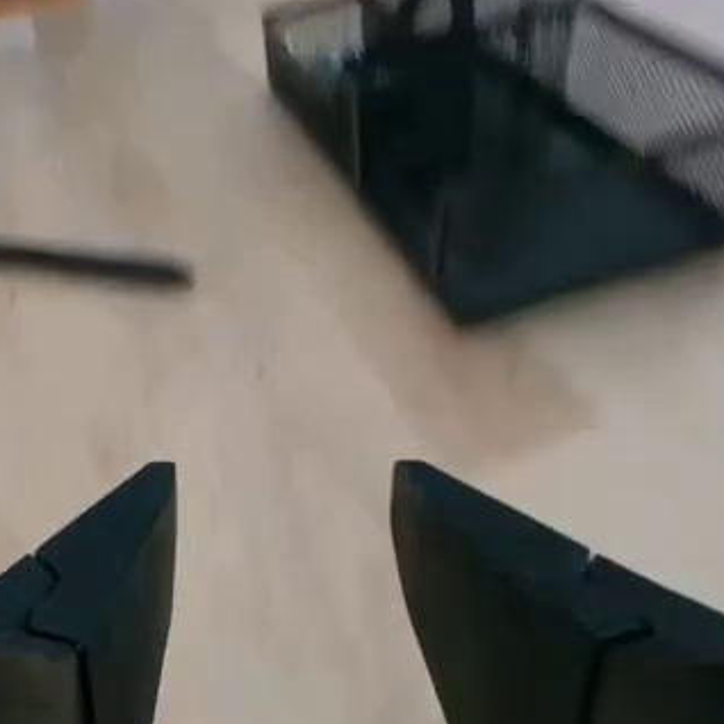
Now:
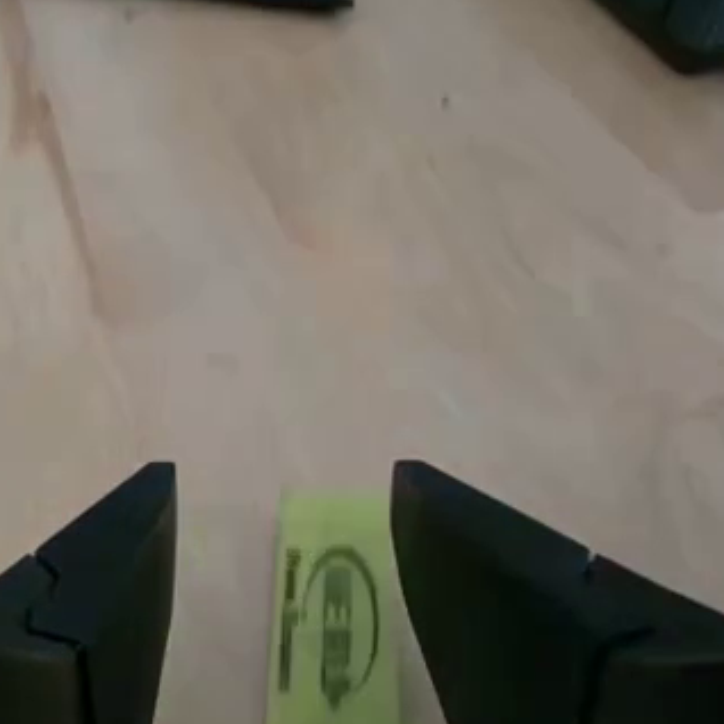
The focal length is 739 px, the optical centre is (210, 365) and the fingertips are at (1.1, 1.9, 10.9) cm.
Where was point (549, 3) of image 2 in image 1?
[361, 265]
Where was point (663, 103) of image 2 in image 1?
[443, 357]
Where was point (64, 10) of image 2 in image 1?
out of view
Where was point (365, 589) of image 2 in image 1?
out of view
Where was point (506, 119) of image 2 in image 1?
[309, 386]
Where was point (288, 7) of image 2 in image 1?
[142, 283]
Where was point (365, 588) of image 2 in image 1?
out of view
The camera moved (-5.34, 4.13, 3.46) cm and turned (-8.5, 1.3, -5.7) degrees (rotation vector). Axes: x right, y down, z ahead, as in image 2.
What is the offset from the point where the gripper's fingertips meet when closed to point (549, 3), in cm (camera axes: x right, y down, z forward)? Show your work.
In image 1: (361, 265)
Lens distortion: small
Without the rotation = (361, 265) rotated by (8.5, -1.3, 5.7) degrees = (363, 166)
Parallax in x = 363 - 549 = -186 px
Pixels from centre = 363 - 210 = 153 px
Depth = (focal length * move right - pixels from centre * move ahead) / parallax = (739 * (-5.34) - 153 * 3.46) / (-186) = (-3946.26 - 529.38) / (-186) = -4475.64 / (-186) = 24.1 cm
Right of the camera ≈ 11.2 cm
Down from the camera ≈ -12.0 cm
Offset = (right, down, depth) - fingertips = (11.2, -12.0, 24.1) - (1.1, 1.9, 10.9) = (10.1, -13.9, 13.2) cm
Would the fingertips close on that exact spot? no
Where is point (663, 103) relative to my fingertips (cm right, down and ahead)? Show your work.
In image 1: (443, 357)
Lens distortion: small
Without the rotation = (443, 357) rotated by (8.5, -1.3, 5.7) degrees = (432, 270)
Parallax in x = 432 - 663 = -231 px
Pixels from centre = 432 - 210 = 222 px
Depth = (focal length * move right - pixels from centre * move ahead) / parallax = (739 * (-5.34) - 222 * 3.46) / (-231) = (-3946.26 - 768.12) / (-231) = -4714.38 / (-231) = 20.4 cm
Right of the camera ≈ 12.7 cm
Down from the camera ≈ -7.3 cm
Offset = (right, down, depth) - fingertips = (12.7, -7.3, 20.4) - (1.1, 1.9, 10.9) = (11.6, -9.2, 9.5) cm
Would the fingertips close on that exact spot? no
